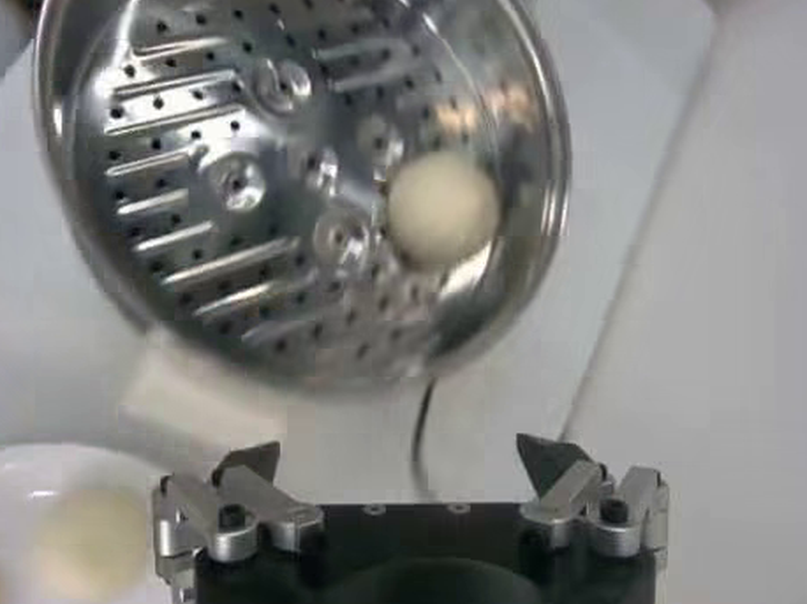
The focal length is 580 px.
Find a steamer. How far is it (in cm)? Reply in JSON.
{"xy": [303, 161], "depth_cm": 37.4}
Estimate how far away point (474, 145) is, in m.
0.396
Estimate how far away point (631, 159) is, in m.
0.666
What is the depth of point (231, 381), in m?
0.290
